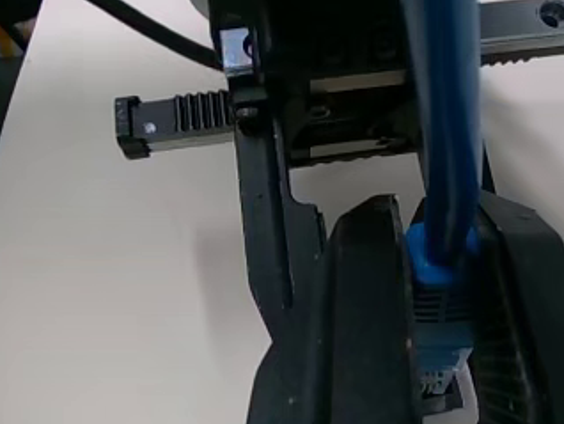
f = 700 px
estimated 3D distance, point (240, 77) to point (295, 222):
0.030 m
point (295, 222) depth estimate:
0.122 m
point (532, 293) depth:
0.068 m
measured depth of point (240, 77):
0.131 m
shallower of point (266, 171) and point (380, 300):
point (380, 300)
sensor-to-point (348, 151) distance:
0.158 m
point (382, 96) depth (from camera):
0.141 m
estimated 3D distance, point (348, 151) to point (382, 96):
0.021 m
